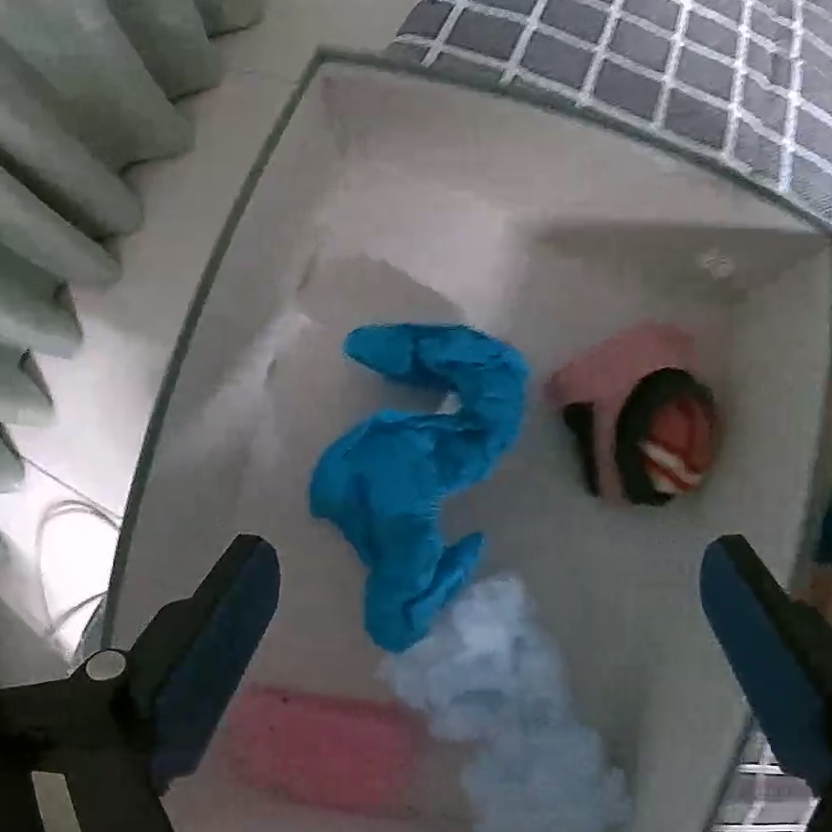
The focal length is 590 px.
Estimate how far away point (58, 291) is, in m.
0.730
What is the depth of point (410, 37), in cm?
28.1
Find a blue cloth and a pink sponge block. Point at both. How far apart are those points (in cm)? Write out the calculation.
Blue cloth: pixel (383, 481), depth ≈ 20.3 cm
Pink sponge block: pixel (309, 749), depth ≈ 20.5 cm
Gap across the image ≈ 12.4 cm
Depth gap = 20.5 − 20.3 = 0.2 cm
Total distance = √(gap across the image² + depth gap²) = √(12.4² + 0.2²) = 12.4 cm
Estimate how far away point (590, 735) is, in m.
0.202
